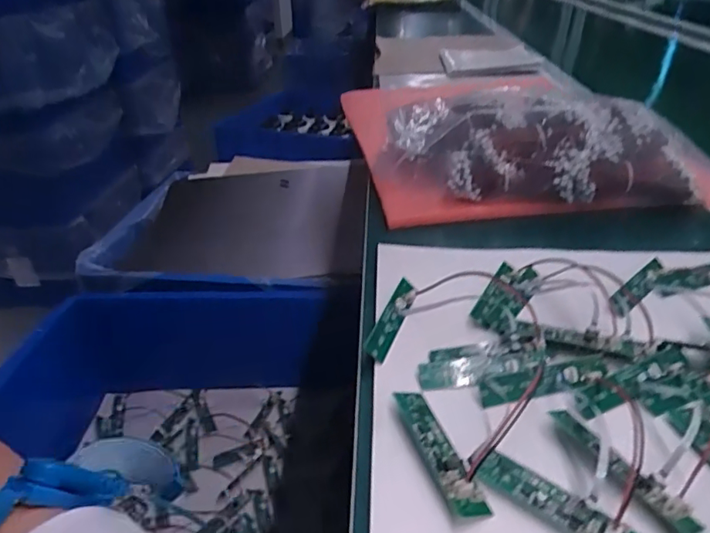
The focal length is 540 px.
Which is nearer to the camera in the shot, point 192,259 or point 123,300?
point 123,300

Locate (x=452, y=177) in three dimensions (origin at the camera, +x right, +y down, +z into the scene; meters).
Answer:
(0.099, -0.090, 0.543)

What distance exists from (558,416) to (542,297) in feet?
0.411

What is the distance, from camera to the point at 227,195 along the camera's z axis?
1.106m

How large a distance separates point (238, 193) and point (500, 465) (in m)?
0.915

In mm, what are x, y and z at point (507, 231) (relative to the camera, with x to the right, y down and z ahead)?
(151, -35, 533)

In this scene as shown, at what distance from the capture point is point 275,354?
2.452ft

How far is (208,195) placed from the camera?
111.0cm

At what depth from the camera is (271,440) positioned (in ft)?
2.454

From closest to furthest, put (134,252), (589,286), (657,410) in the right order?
(657,410) < (589,286) < (134,252)

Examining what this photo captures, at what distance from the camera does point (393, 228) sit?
1.768 feet

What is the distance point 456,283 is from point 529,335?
6.1 cm

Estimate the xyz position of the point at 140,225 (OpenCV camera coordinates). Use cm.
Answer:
(-39.0, -7.5, 97.4)

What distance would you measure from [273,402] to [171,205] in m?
0.492

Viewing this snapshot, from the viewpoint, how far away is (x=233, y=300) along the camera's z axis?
0.756 meters

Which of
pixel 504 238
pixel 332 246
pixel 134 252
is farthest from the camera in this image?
pixel 332 246

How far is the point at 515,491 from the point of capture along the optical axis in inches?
10.51

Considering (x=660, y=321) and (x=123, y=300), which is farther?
(x=123, y=300)

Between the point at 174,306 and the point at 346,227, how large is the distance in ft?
1.374

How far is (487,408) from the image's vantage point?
32.3 centimetres

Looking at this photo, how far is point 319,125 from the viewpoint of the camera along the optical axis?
1.802 m

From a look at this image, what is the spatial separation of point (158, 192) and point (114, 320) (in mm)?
427

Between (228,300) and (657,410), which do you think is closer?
(657,410)
